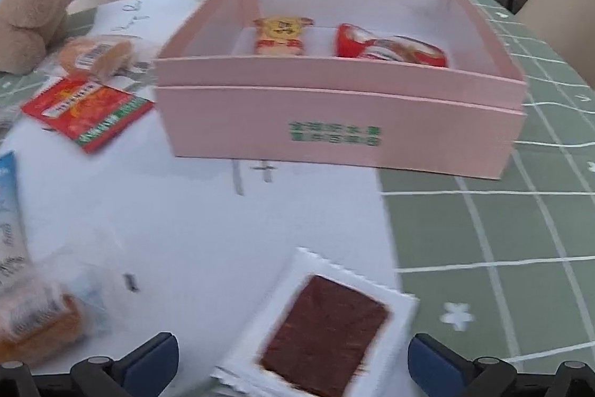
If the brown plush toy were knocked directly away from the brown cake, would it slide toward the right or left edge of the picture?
left
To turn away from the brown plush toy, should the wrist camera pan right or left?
right
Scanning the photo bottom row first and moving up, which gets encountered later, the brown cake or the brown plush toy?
the brown plush toy
